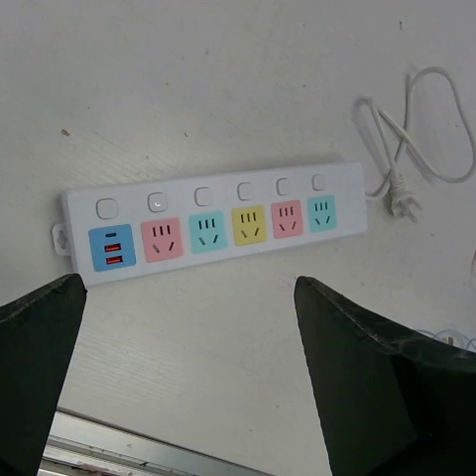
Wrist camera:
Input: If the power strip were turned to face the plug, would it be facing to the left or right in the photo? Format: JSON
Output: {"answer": "right"}
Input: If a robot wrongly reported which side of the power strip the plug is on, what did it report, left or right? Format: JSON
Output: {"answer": "left"}
